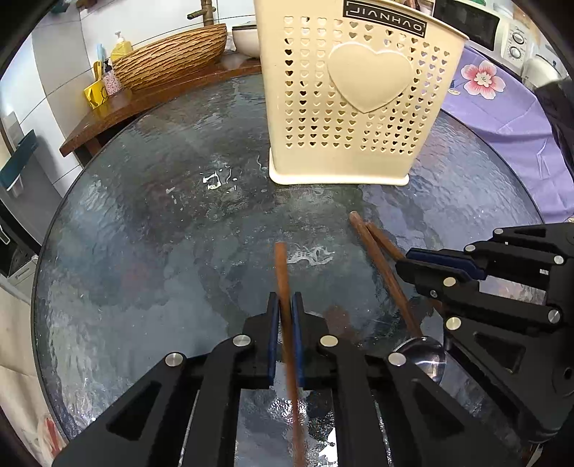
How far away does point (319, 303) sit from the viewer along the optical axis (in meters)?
0.131

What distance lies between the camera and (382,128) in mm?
135

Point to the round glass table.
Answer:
[144,223]

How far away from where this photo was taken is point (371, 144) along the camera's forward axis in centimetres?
14.9

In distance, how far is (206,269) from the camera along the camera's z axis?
14.4 cm

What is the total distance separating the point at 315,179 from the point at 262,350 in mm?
144

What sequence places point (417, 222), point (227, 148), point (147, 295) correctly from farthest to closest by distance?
point (227, 148)
point (417, 222)
point (147, 295)

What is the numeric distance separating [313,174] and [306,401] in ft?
0.547

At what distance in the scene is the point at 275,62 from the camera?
0.311ft

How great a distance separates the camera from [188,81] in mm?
410

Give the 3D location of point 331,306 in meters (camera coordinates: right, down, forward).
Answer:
(0.028, 0.040, 0.130)

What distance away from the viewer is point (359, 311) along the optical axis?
0.418 ft

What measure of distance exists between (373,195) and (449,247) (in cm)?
8.2

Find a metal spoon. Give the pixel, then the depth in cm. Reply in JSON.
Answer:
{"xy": [425, 354], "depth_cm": 8.9}

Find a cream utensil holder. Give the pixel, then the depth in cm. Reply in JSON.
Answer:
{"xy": [355, 104], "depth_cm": 11.9}

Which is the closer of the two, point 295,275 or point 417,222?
point 295,275

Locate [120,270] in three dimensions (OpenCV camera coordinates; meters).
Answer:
(-0.136, 0.023, 0.142)

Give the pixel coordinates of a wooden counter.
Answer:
[108, 111]

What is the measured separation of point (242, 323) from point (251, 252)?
4.9 cm

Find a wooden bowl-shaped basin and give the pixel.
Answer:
[172,58]

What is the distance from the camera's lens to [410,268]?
120 mm

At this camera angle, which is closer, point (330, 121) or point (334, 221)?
point (330, 121)

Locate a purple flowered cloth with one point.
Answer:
[502, 119]
